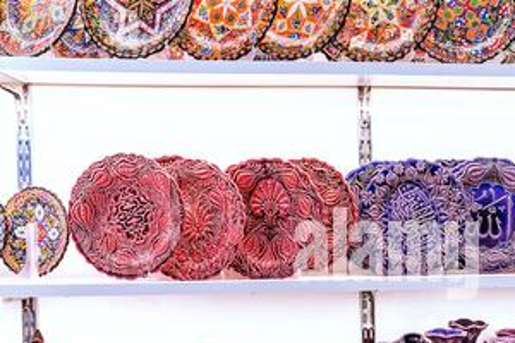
range the colorful decorative plate at (126,215) to the surface at (203,28)	1.5 ft
the surface at (321,50) z distance from camera	8.3 ft
depth of the colorful decorative plate at (126,215)	7.9 ft
direct distance the surface at (12,179)–the surface at (321,50)	2.5 ft
camera range to the surface at (251,105)	8.7 ft
